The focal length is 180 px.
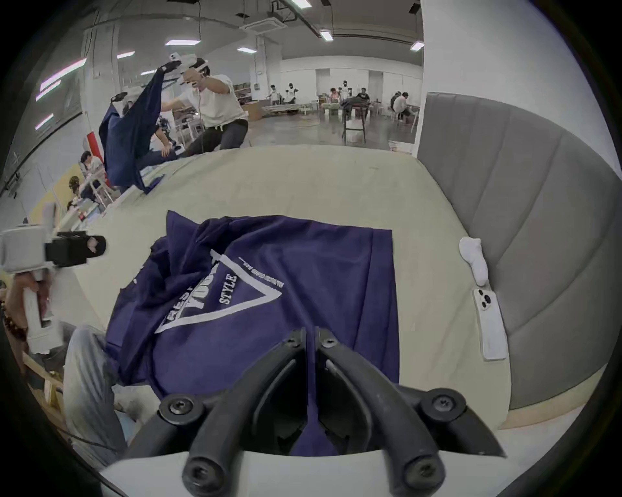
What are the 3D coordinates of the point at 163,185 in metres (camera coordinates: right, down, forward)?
(-0.786, -0.341, 0.740)

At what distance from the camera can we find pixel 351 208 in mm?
483

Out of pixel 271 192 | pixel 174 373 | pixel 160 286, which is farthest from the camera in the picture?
pixel 271 192

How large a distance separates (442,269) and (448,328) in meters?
0.135

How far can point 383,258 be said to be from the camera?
35.2 cm

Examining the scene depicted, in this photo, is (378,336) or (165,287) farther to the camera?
(165,287)

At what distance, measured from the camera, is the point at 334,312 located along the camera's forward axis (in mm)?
286

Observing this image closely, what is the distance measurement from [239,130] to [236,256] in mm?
1346

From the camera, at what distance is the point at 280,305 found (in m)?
0.301

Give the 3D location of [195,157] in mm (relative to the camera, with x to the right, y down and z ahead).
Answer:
(-815, -643, 1029)

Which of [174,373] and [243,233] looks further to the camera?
[243,233]

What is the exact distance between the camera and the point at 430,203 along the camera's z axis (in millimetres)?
505

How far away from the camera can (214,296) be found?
1.001 feet

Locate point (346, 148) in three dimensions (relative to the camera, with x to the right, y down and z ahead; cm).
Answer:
(19.0, -54.8, 89.4)

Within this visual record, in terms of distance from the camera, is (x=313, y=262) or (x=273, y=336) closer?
(x=273, y=336)

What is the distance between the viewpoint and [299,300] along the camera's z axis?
304 millimetres

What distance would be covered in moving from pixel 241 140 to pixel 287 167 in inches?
34.30

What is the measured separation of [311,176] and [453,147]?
0.530 meters

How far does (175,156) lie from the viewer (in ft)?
4.973

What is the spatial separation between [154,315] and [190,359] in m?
0.136

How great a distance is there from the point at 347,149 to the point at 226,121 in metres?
1.062

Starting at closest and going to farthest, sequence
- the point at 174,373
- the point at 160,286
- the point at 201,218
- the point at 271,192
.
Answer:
1. the point at 174,373
2. the point at 160,286
3. the point at 201,218
4. the point at 271,192

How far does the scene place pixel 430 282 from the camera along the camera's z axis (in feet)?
1.029
